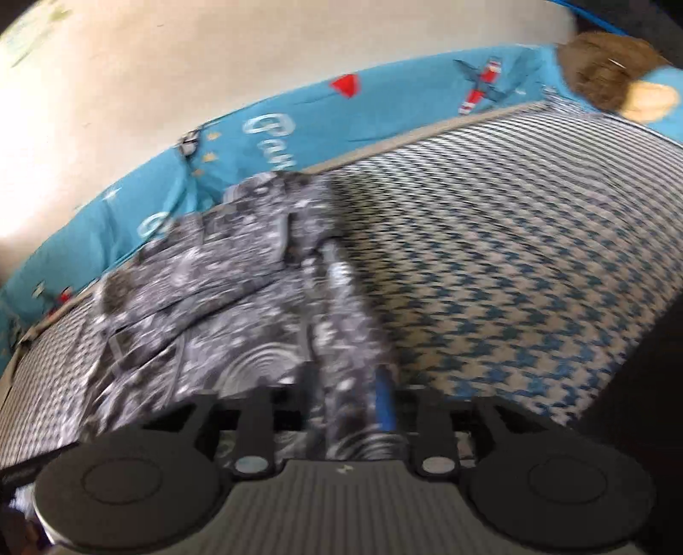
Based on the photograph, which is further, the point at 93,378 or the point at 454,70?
the point at 454,70

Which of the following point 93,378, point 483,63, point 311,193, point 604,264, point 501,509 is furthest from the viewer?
point 483,63

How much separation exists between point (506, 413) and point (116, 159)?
0.79 m

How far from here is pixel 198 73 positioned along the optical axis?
0.49 m

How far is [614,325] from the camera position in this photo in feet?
0.54

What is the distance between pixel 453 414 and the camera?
0.249ft

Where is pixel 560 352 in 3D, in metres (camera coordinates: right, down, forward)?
(0.142, 0.037, 0.171)

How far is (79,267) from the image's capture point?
0.53 metres

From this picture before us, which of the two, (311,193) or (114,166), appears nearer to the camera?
(311,193)

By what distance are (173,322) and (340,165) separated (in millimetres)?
386

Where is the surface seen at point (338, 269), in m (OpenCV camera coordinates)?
(-0.005, -0.025, 0.293)

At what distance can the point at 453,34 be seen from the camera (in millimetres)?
550

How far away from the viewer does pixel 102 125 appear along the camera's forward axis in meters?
0.48

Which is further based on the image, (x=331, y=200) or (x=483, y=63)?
(x=483, y=63)

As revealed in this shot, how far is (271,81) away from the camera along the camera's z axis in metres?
0.55

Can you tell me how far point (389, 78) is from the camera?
51.0 cm

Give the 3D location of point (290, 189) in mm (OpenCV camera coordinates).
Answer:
(-78, -156, 447)

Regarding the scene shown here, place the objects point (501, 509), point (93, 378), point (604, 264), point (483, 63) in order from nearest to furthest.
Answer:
point (501, 509), point (604, 264), point (93, 378), point (483, 63)

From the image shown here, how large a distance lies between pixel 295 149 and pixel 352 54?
0.28 meters

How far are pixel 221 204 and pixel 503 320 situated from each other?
19.91 inches

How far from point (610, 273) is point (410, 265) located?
186 millimetres

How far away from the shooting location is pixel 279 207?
0.43 metres
